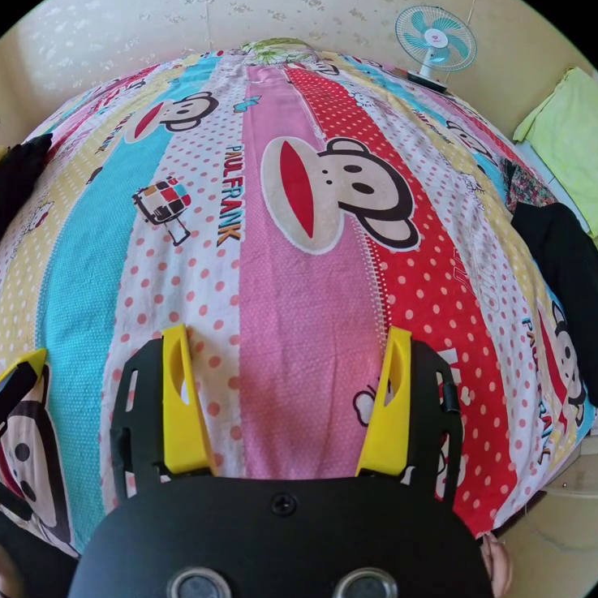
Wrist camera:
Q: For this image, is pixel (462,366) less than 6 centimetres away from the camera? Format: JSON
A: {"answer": false}
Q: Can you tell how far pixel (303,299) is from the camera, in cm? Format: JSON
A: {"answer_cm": 15.0}
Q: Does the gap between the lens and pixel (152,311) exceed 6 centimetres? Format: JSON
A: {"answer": true}
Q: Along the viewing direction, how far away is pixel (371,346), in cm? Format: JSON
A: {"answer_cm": 14.0}
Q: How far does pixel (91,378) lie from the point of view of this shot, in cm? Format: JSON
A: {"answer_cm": 10.8}
